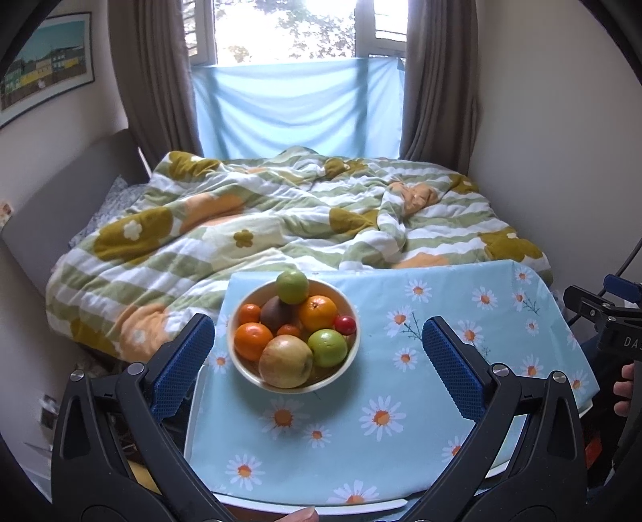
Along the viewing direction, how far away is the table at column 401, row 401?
Approximately 11.1 inches
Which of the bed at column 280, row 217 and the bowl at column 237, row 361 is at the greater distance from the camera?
The bed
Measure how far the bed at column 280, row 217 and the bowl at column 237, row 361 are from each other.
Approximately 23.6 inches
